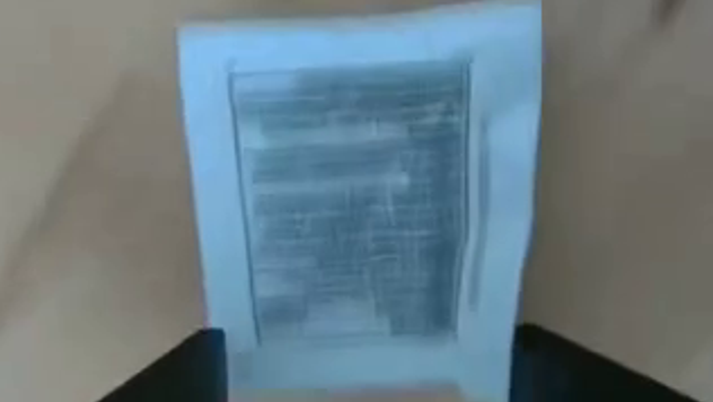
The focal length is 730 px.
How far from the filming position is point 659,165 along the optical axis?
0.347ft

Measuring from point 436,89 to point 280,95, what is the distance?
0.066 feet

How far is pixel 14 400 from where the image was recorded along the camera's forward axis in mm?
114

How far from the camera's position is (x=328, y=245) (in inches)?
3.97

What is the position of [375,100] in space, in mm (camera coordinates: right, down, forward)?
(2, -13, 95)

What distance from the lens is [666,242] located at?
0.354ft

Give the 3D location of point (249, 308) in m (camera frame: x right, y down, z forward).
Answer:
(-0.015, 0.015, 0.103)

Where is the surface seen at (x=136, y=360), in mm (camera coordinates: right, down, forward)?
(-35, 25, 112)

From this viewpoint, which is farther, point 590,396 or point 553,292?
point 553,292

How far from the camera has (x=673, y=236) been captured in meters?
0.108

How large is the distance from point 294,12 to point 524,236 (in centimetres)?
4.4

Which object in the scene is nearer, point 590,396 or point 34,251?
point 590,396

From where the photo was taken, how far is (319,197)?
0.099 m

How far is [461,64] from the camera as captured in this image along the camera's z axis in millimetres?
95

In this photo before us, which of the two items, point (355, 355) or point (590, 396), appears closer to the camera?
point (590, 396)

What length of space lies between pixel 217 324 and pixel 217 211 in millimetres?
17

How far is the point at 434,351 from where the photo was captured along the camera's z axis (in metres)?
0.106

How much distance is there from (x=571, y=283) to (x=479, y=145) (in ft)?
0.090

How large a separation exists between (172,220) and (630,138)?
0.218 ft

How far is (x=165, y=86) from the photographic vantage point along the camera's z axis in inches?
4.08

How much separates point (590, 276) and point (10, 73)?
9.0 cm
